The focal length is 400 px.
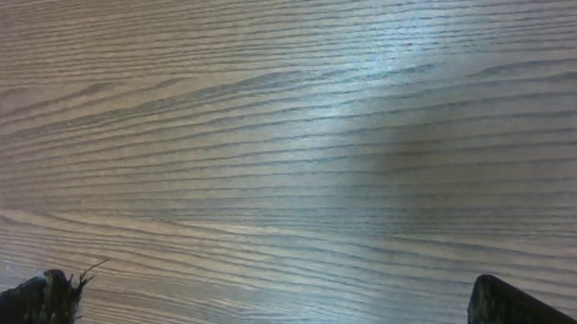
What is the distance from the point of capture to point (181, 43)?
30.9cm

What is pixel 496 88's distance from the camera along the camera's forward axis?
255 millimetres

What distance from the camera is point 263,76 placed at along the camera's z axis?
0.296 metres

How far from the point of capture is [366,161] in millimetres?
286

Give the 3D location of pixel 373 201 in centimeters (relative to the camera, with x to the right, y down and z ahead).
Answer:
(6.1, 2.8, 29.0)

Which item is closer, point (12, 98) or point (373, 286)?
point (373, 286)

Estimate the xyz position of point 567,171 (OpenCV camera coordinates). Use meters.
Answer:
(0.175, 0.006, 0.253)

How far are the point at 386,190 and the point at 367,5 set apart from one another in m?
0.129

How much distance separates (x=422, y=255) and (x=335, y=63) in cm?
15.0

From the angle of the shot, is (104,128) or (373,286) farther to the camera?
(104,128)

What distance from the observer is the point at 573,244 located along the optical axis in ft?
0.851

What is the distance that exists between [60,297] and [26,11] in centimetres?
35.5

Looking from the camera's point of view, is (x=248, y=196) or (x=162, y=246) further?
(x=162, y=246)

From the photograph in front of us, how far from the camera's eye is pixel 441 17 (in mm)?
256

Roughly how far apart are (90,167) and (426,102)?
288 millimetres

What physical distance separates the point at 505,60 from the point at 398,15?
0.073m

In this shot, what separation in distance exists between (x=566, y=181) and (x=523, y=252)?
0.176ft

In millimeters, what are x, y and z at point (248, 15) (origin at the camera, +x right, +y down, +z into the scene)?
(-30, -109, 291)

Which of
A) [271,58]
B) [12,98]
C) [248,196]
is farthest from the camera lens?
[12,98]

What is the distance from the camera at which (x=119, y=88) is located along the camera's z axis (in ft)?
1.089

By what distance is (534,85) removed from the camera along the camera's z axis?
0.249m

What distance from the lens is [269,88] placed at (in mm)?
296

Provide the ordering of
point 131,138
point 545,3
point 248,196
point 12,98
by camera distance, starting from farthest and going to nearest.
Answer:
point 12,98
point 131,138
point 248,196
point 545,3
